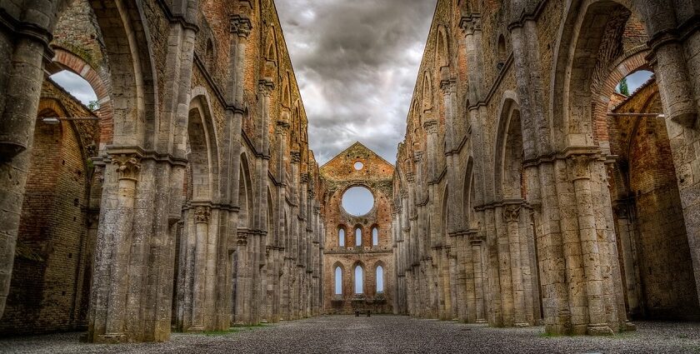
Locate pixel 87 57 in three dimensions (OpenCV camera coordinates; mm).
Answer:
(-6759, -3064, 13438)

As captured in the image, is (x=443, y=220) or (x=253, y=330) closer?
(x=253, y=330)

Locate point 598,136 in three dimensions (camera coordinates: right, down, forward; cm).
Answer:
(561, -92, 1178)

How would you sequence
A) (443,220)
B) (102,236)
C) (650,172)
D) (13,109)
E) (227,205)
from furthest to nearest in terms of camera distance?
(443,220), (650,172), (227,205), (102,236), (13,109)

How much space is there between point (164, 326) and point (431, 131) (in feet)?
69.4

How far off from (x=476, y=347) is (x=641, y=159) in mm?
16149

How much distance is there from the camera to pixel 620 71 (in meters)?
13.7

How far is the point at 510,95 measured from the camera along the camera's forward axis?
1471cm

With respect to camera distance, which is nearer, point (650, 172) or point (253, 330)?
point (253, 330)

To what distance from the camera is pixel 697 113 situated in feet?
20.7

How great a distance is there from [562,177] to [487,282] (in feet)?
27.9

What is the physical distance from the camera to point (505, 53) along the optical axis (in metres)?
16.3

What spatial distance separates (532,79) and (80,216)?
1546 centimetres

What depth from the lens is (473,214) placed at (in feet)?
68.4

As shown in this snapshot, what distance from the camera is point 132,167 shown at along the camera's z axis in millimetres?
10508

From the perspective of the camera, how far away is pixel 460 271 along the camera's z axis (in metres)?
21.4

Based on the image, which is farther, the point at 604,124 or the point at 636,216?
the point at 636,216

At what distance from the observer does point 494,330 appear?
567 inches

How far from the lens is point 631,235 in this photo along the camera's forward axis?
2180cm

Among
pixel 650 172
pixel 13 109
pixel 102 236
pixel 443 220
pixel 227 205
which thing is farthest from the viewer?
pixel 443 220

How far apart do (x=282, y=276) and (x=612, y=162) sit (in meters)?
20.2

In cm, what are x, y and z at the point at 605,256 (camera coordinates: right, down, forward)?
(514, 161, 1052)

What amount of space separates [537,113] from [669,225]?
11525 mm
